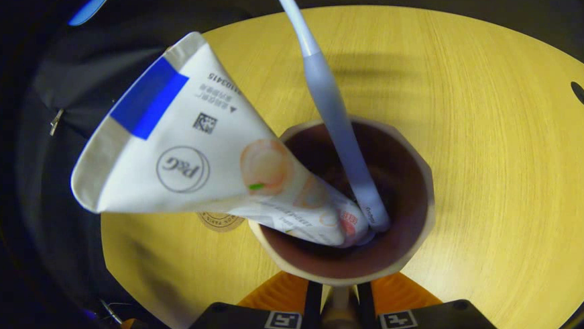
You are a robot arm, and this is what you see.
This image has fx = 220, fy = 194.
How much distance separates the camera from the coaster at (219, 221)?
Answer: 25.1 centimetres.
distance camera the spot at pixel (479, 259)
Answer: 13.0 centimetres.
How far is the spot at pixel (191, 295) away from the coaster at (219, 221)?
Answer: 15.9 centimetres.
